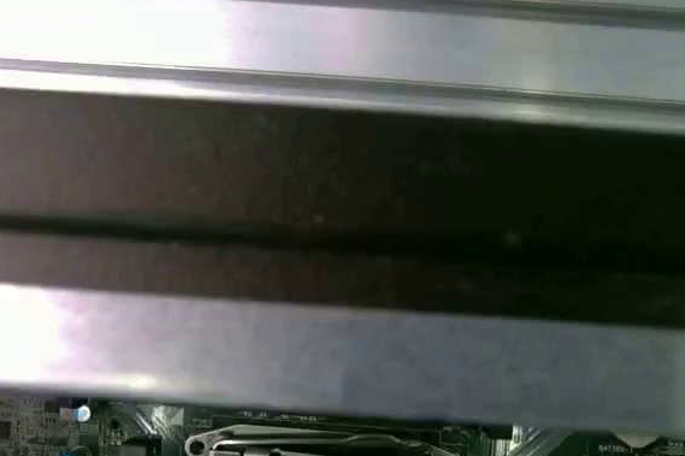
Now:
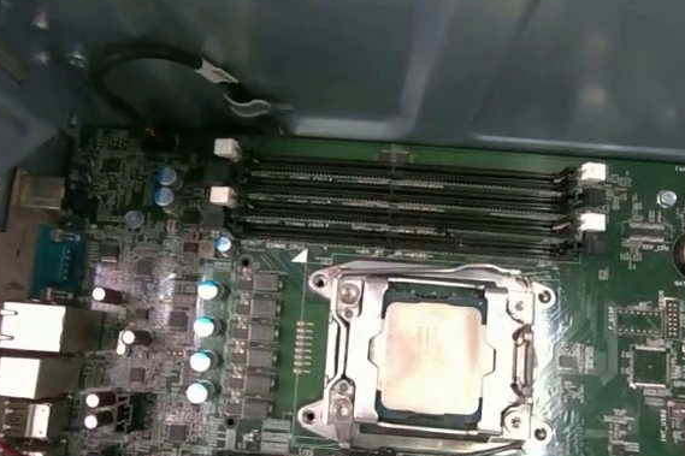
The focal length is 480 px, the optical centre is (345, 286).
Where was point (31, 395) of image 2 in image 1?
out of view
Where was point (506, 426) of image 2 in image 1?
out of view
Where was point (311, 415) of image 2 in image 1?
out of view
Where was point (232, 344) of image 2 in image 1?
out of view
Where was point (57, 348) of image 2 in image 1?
out of view
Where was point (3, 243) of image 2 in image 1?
out of view
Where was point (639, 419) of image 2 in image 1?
out of view
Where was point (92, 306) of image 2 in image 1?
out of view
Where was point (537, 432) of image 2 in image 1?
out of view
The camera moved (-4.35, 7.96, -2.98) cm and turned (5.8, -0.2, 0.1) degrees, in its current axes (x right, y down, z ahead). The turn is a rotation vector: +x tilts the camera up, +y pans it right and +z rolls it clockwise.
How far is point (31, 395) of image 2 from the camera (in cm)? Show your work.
In image 1: out of view, so can't triangulate
Depth ≈ 16.9 cm
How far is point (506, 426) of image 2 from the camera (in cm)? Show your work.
In image 1: out of view, so can't triangulate
Depth ≈ 18.7 cm
